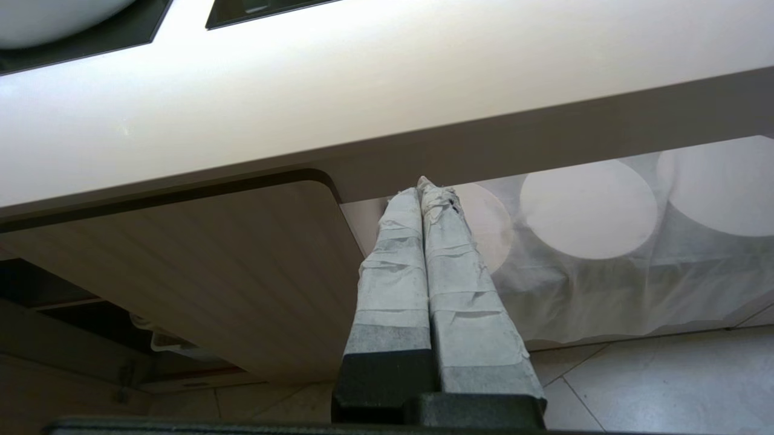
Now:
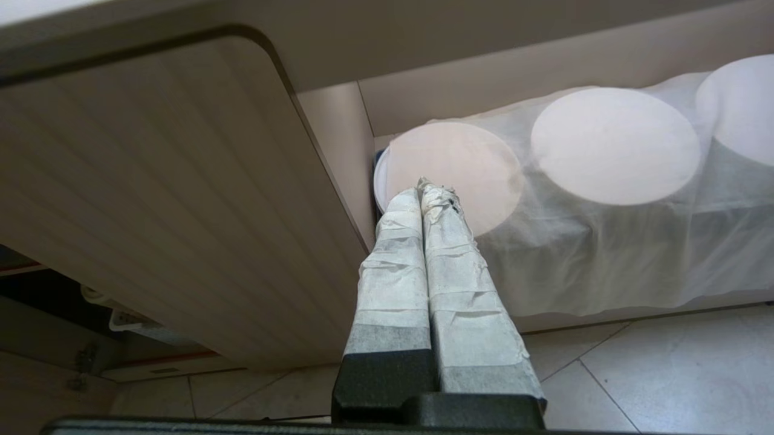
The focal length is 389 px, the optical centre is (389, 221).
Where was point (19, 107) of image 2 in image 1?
[150, 218]
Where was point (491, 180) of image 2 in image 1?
[487, 233]
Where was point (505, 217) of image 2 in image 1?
[497, 266]
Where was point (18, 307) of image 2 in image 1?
[74, 330]
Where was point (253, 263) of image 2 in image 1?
[293, 307]
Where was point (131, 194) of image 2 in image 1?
[210, 265]
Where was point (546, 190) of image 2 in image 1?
[532, 243]
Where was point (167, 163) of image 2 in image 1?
[243, 247]
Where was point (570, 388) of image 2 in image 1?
[554, 402]
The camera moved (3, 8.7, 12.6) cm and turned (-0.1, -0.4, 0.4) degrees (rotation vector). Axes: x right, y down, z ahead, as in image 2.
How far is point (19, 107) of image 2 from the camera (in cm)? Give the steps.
Same point in image 1: (150, 218)
Lens distortion: small
With the camera's turn undone = (150, 218) rotated by (0.1, 0.4, -0.4) degrees = (154, 219)
Shift in x = 154 - 19 = 135 px
Pixels from centre = 154 - 389 = -235 px
Depth = (focal length * move right - pixels from centre * move ahead) / shift = (389 * 3 - (-235) * 12.6) / 135 = (1167 - (-2961)) / 135 = 4128 / 135 = 30.6 cm
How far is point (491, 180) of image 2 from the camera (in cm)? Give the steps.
Same point in image 1: (487, 233)
Lens distortion: small
With the camera's turn undone = (487, 233) rotated by (0.1, 0.4, -0.4) degrees = (490, 232)
Shift in y = 232 - 180 = 52 px
Pixels from centre = 232 - 221 = 11 px
Depth = (focal length * move down - pixels from centre * move ahead) / shift = (389 * 8.7 - 11 * 12.6) / 52 = (3384.3 - 138.6) / 52 = 3245.7 / 52 = 62.4 cm
